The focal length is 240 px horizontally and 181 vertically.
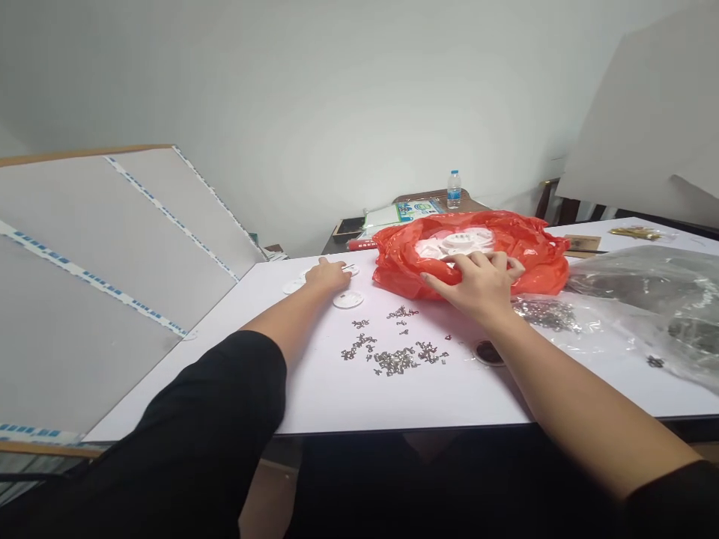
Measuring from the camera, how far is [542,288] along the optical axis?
39.3 cm

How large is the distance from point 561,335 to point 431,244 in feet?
1.135

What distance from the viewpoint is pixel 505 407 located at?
27.9cm

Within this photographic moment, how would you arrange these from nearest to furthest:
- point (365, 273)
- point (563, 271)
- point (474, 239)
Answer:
point (563, 271), point (474, 239), point (365, 273)

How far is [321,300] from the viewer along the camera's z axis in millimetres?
449

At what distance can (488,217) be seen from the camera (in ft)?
2.024

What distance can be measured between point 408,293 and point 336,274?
0.161 metres

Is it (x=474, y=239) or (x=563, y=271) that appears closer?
(x=563, y=271)

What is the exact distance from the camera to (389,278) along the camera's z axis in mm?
526

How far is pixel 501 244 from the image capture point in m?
0.450

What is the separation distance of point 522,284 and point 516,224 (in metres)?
0.246

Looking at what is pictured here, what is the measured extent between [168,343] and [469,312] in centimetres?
60.0

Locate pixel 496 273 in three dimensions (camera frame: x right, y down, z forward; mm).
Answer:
(183, 7, 302)

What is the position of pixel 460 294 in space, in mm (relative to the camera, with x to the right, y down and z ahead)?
(140, 46, 316)

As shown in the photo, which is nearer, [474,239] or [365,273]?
[474,239]

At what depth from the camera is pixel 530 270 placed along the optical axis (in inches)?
15.15

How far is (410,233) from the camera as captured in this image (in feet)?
1.585

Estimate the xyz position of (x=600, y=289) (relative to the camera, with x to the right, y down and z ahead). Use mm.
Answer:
(423, 47, 385)

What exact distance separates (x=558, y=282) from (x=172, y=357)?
0.777m

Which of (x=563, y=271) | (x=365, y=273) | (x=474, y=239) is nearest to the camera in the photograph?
(x=563, y=271)

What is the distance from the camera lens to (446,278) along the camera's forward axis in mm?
340

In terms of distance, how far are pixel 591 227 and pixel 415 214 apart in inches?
25.86
